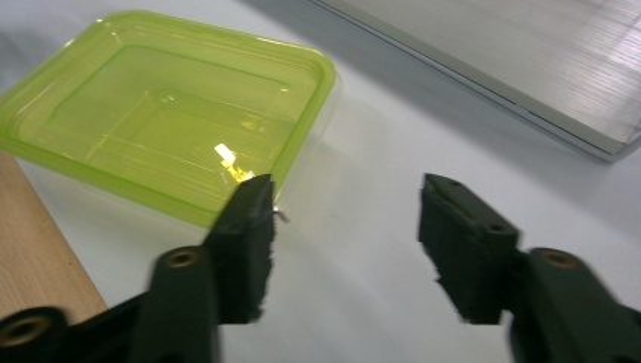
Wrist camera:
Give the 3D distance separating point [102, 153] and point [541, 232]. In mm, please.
261 millimeters
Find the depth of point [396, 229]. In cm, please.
17.5 centimeters
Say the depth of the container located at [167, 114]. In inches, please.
8.7 inches
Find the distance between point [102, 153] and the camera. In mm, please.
206 millimeters
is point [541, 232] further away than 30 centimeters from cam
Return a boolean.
false
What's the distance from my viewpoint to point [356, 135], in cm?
21.0 centimeters
